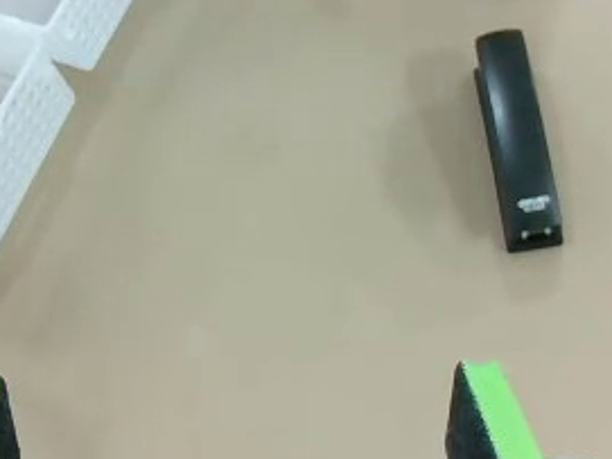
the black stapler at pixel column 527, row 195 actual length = 11.9 centimetres
